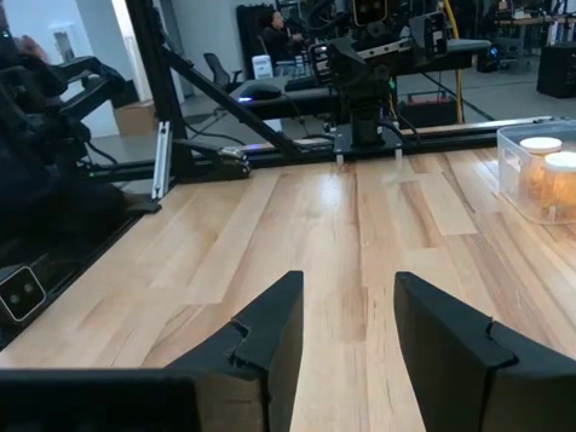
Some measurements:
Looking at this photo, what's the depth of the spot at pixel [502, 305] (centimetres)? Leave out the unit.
32.8
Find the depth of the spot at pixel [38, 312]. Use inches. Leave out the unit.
16.7
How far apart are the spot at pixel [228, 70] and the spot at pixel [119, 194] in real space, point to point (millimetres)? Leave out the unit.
4839
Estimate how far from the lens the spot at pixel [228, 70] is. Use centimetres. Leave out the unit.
515.8
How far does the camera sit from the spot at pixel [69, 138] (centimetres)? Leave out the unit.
79.7
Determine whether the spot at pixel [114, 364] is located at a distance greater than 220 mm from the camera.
Yes
